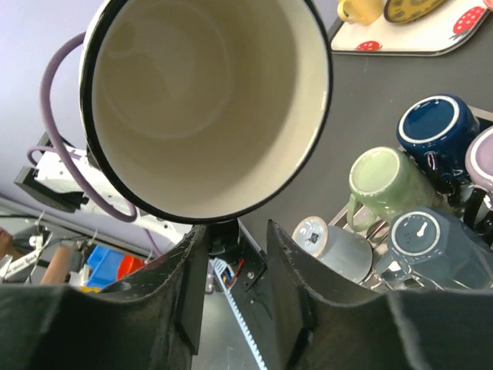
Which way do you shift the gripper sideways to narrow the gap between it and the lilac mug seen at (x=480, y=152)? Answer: Right.
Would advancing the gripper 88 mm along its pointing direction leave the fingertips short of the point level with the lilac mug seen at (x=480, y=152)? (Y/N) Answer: Y.
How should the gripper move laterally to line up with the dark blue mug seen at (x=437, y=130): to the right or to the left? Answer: Right.
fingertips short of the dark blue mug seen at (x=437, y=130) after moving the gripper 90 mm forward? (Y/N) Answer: Y.
